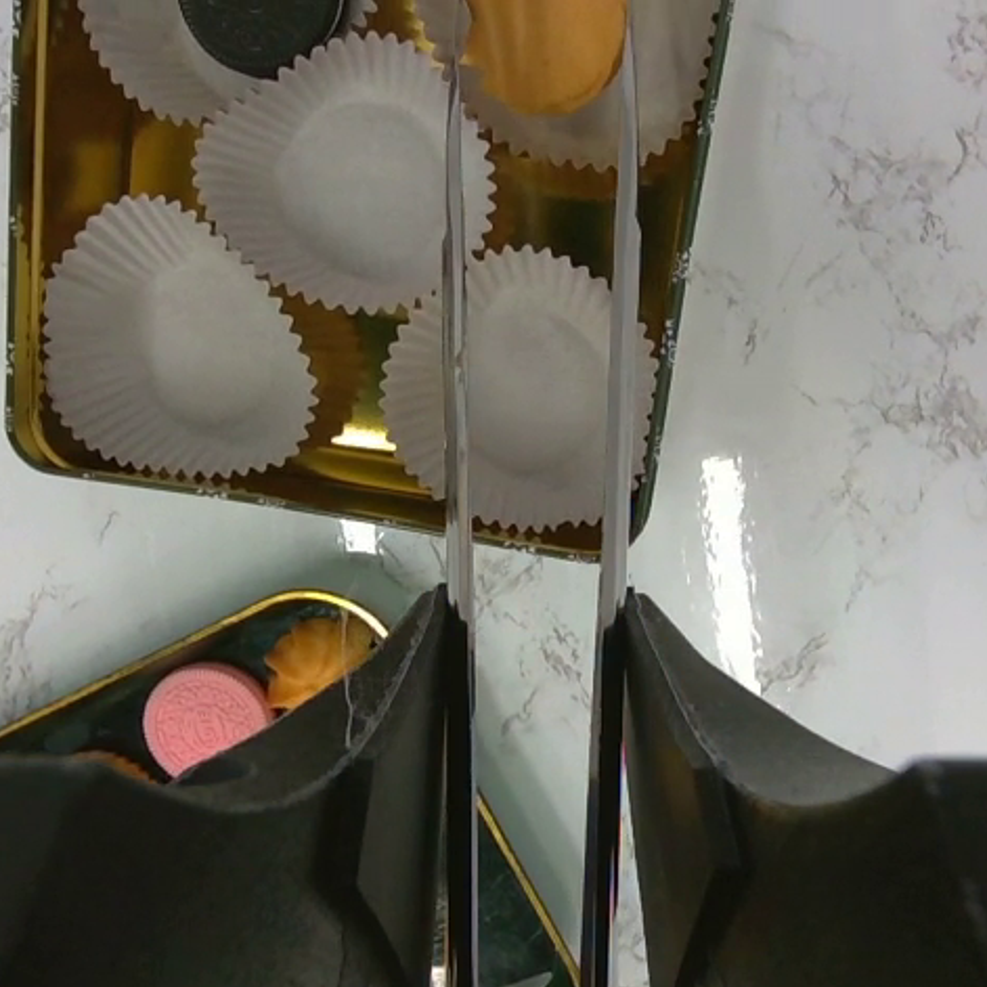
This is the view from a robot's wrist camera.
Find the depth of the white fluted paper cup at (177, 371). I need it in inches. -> 9.7 inches
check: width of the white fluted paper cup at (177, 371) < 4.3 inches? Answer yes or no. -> yes
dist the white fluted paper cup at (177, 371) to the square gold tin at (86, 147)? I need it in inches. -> 2.5 inches
